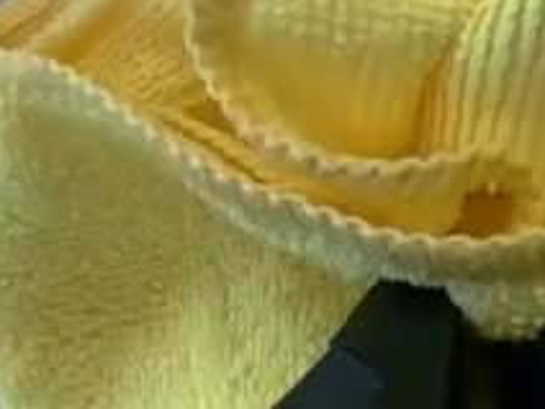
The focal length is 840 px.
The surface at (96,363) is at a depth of 125 mm.
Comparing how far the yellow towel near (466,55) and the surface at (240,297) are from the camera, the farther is the surface at (240,297).
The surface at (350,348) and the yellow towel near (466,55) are 34 mm apart.
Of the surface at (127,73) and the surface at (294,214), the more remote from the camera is the surface at (127,73).
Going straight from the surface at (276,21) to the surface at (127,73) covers 27 mm.
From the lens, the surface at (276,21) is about 95 mm away.
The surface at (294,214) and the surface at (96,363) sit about 50 mm from each other.
